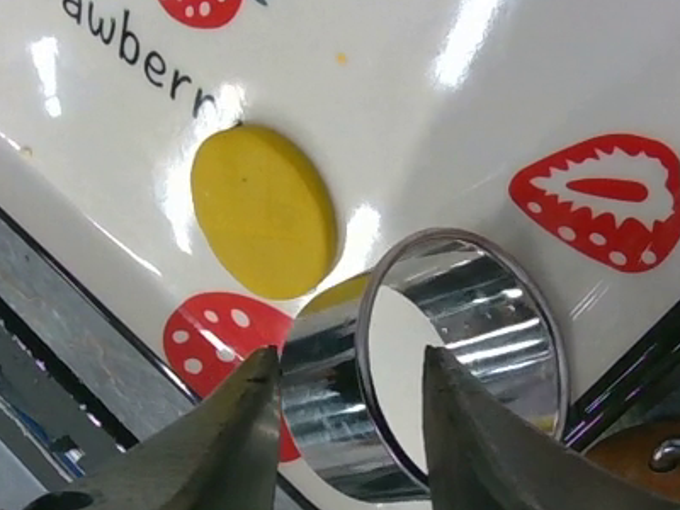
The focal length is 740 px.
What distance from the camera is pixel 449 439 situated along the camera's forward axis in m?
0.11

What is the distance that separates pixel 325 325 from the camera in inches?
6.34

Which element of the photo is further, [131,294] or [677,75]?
[131,294]

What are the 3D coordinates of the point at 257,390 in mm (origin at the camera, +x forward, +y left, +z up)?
(117, 13, -22)

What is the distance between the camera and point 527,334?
176mm

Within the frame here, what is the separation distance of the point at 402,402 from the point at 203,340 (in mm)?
102

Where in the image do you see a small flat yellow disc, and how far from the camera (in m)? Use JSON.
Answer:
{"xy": [262, 213], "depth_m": 0.214}

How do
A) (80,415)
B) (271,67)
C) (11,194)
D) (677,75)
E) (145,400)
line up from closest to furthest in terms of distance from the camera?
(677,75) < (271,67) < (11,194) < (145,400) < (80,415)

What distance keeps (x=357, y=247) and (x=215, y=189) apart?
0.159 ft

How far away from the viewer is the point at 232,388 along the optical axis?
117 millimetres

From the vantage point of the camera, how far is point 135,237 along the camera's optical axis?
0.892ft

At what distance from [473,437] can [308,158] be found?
123 millimetres

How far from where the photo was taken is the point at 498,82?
0.16 m

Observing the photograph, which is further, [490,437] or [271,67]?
[271,67]

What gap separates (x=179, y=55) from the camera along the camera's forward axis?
21.6cm

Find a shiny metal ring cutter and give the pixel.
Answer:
[485,320]

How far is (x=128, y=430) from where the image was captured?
362mm

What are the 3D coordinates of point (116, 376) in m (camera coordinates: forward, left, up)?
(0.341, 0.104, -0.057)

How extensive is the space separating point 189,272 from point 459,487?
0.588 ft
